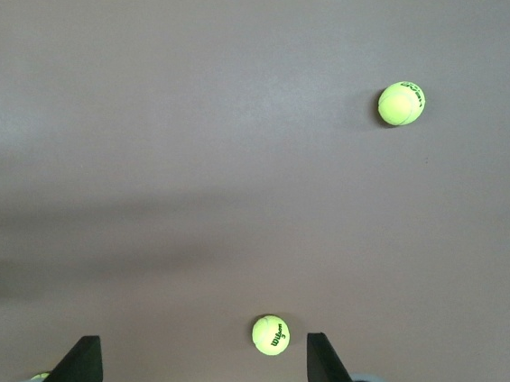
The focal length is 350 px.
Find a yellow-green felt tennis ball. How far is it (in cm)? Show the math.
Location: (271, 335)
Edges: (256, 320), (285, 349)
Size in the image = √((285 - 256)² + (349 - 320)²) = 41 px
True size ≈ 7.0 cm
Depth = focal length × true size / size in the image = 350 × 7.0 / 41 = 59.8 cm
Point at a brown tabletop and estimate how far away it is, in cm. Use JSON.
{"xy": [208, 131], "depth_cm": 59.8}
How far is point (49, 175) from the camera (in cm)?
62.2
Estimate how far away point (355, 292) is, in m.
0.650
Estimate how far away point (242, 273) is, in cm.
64.9
